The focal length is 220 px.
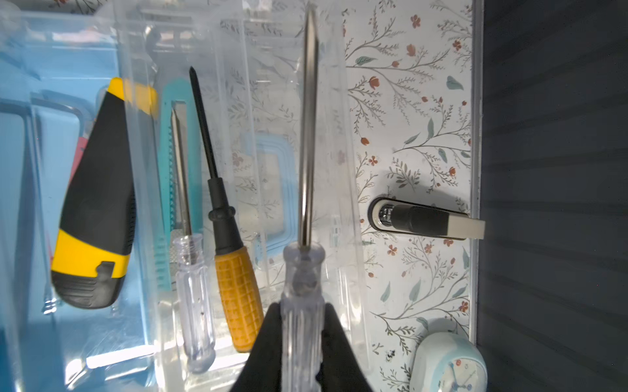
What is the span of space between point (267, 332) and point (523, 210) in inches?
16.63

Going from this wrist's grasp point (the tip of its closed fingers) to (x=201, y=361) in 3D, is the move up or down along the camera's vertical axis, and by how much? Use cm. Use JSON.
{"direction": "down", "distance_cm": 4.3}

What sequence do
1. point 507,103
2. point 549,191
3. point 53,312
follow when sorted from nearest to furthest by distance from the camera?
point 53,312, point 549,191, point 507,103

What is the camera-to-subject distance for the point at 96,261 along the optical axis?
0.457ft

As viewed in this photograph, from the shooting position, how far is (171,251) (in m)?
0.153

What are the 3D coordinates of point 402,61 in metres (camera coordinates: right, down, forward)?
(0.136, -0.167, 0.300)

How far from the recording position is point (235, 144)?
0.248 metres

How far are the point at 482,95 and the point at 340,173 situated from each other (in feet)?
1.059

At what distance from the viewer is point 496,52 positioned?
0.368 m

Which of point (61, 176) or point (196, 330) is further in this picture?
point (61, 176)

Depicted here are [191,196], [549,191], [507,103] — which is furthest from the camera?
[507,103]

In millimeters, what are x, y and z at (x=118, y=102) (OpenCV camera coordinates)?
(-123, -56, 147)

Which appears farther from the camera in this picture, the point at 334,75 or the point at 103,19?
the point at 334,75

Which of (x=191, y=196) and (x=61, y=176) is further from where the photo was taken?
(x=61, y=176)

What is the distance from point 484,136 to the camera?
382 millimetres

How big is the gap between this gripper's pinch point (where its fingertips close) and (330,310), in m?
0.022

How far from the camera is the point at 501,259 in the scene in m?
0.351

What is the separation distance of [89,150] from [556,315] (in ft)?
1.714

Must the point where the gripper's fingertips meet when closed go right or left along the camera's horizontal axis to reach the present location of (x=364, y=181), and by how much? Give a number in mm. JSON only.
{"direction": "right", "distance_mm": 81}

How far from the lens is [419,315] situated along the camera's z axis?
0.304 meters

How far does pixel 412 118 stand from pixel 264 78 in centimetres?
20.3

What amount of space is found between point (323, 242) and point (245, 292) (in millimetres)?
156

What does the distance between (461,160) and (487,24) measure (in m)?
0.256

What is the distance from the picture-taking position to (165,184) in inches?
6.07

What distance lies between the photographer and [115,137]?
145 mm

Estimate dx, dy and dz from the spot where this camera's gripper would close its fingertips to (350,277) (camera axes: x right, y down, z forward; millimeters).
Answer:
(61, 52, 186)

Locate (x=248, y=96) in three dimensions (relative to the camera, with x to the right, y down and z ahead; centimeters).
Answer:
(-6.2, -10.1, 25.2)
